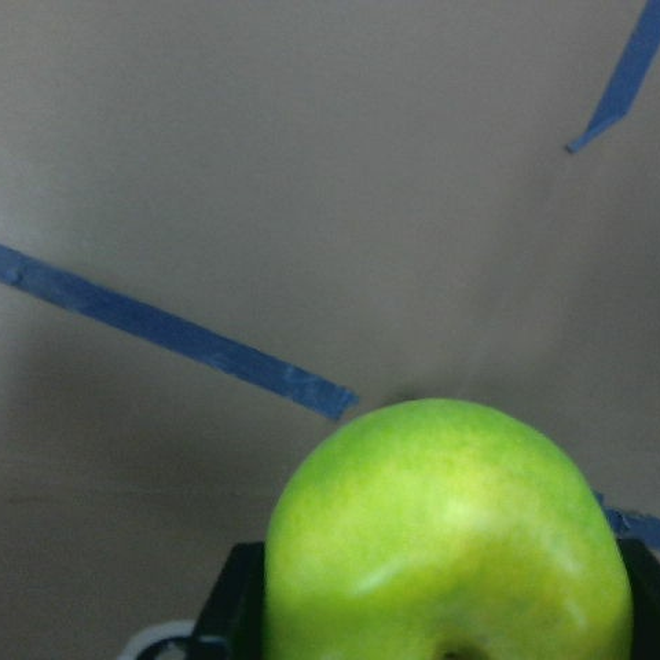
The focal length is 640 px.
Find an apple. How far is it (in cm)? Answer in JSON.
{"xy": [437, 532], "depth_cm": 11.7}
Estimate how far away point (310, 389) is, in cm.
19.1
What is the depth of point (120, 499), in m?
0.187
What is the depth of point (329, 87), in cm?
18.5
